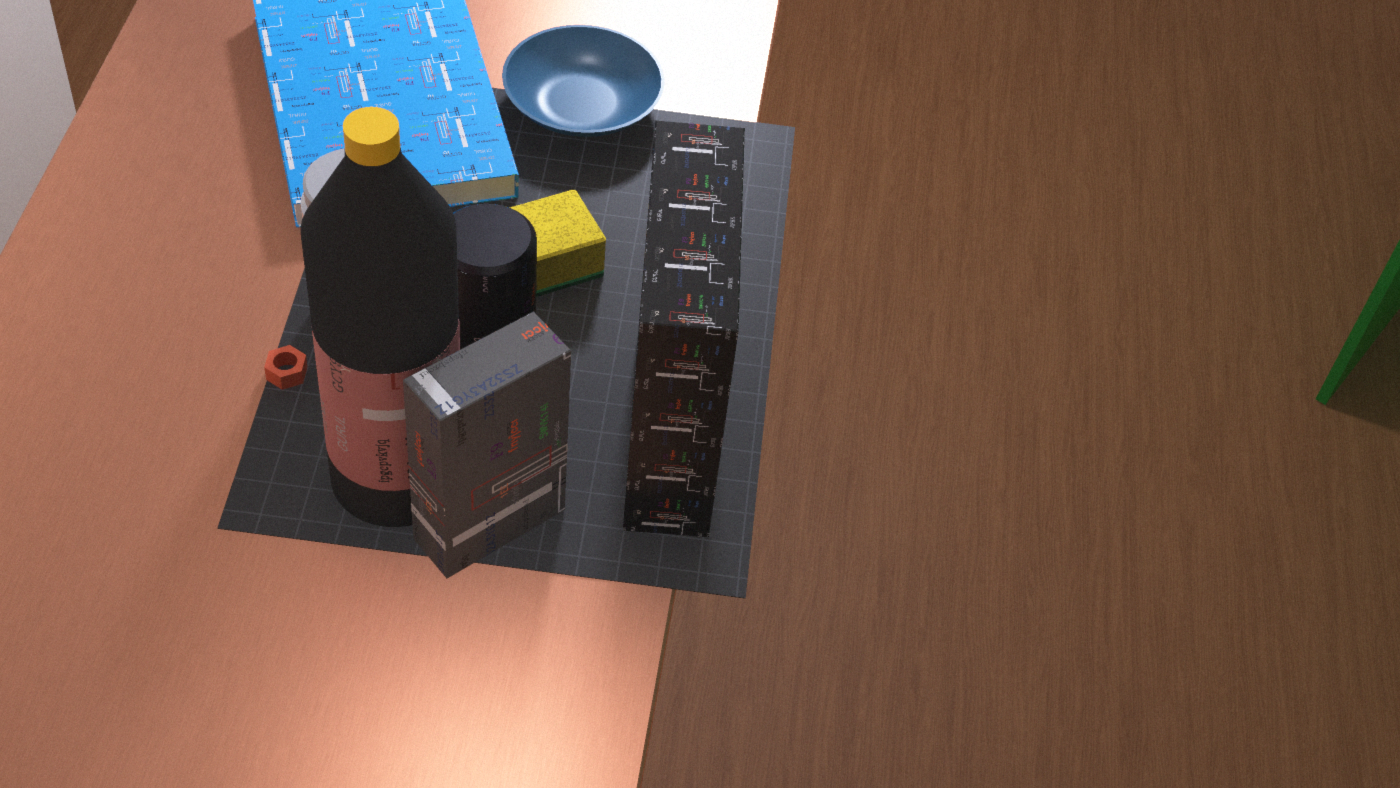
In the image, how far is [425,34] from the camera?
1.486 metres

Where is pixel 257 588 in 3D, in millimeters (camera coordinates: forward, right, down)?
(1171, -280, 123)

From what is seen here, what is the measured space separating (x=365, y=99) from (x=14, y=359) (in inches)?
13.17

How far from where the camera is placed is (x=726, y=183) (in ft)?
3.745

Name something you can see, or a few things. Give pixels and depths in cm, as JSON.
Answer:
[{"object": "box", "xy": [685, 328], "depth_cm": 106.5}]

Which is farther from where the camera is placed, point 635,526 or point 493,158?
point 493,158

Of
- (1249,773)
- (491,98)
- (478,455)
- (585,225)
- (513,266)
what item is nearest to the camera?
(478,455)

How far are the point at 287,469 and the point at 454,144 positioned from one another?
1.017 ft

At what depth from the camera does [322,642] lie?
1.150 meters

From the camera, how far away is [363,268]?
102.7cm

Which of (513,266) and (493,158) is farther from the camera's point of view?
(493,158)

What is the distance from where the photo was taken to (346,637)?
1154 millimetres

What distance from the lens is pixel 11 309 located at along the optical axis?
130.2 centimetres

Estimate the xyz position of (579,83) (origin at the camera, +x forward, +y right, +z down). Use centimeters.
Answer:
(149.4, -9.7, -25.1)

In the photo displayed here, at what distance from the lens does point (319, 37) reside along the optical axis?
1473mm

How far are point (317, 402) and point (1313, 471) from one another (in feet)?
4.507

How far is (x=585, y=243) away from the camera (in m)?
1.330

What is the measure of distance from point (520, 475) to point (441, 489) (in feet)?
0.210
